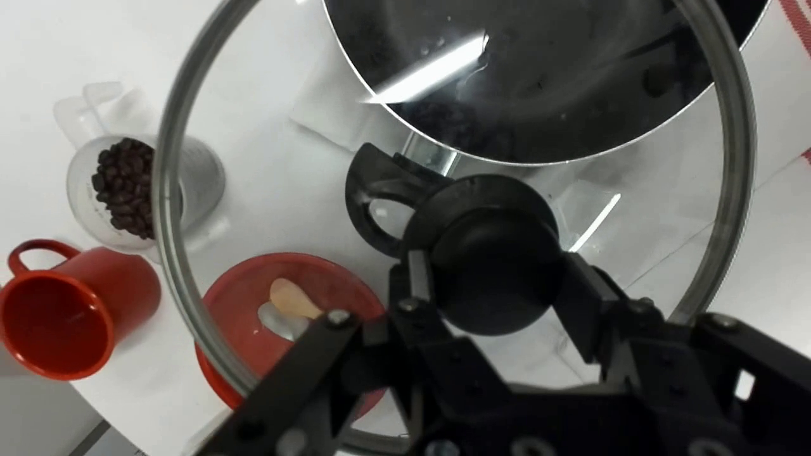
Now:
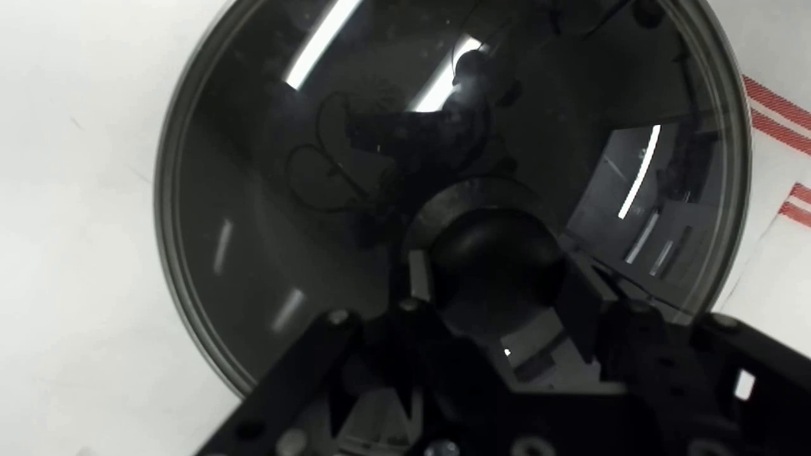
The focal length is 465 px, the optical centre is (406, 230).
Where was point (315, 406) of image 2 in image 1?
on the gripper
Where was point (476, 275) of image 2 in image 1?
moved
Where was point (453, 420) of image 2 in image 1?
on the gripper
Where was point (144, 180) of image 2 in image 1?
out of view
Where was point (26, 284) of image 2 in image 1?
out of view
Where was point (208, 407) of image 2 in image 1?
[254, 105]
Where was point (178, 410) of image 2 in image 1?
[230, 95]
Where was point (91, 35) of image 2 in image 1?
out of view
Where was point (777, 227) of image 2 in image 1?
[797, 172]
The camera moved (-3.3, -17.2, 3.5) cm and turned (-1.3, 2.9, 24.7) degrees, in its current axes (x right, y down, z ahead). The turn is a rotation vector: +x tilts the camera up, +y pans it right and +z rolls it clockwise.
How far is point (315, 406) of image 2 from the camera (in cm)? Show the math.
In image 1: it moves with the camera, so can't triangulate
Estimated depth ≈ 9.1 cm
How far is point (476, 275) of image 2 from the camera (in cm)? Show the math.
In image 1: it moved, so can't triangulate
Estimated depth ≈ 15.3 cm
